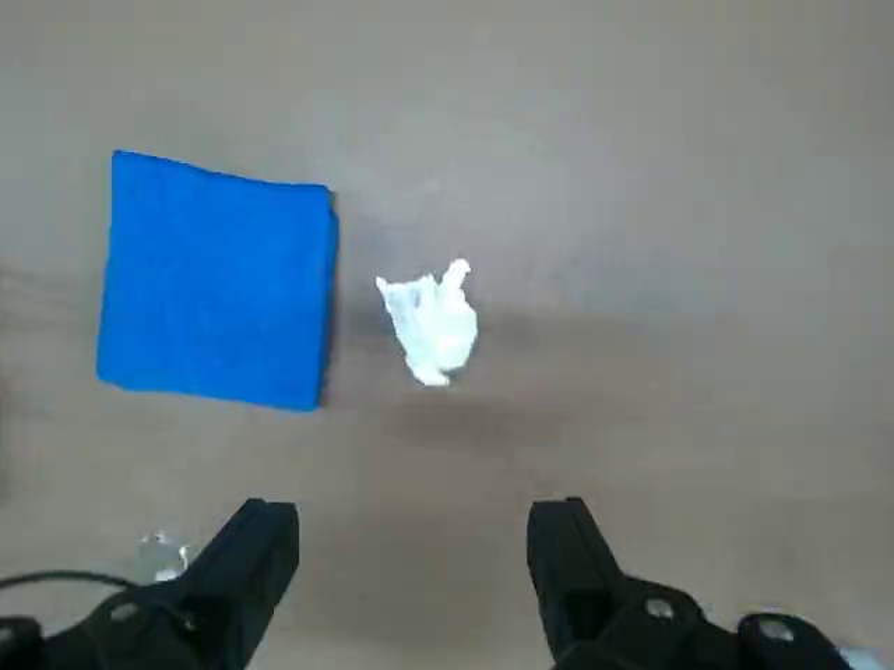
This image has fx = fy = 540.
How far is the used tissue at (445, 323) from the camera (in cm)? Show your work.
Physical span ≈ 6.5 cm
Endpoints: (397, 335), (475, 317)
Apparent span = sqrt((475 - 397)^2 + (335 - 317)^2) = 80 px
Distance from the camera = focal length * physical span / apparent span = 540 * 6.5 / 80 = 43.9 cm
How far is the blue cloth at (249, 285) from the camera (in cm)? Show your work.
Physical span ≈ 17.3 cm
Endpoints: (107, 268), (329, 295)
Apparent span = sqrt((329 - 107)^2 + (295 - 268)^2) = 224 px
Distance from the camera = focal length * physical span / apparent span = 540 * 17.3 / 224 = 41.7 cm
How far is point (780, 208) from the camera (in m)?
0.45
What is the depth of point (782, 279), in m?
0.46
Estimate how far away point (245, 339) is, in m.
0.43
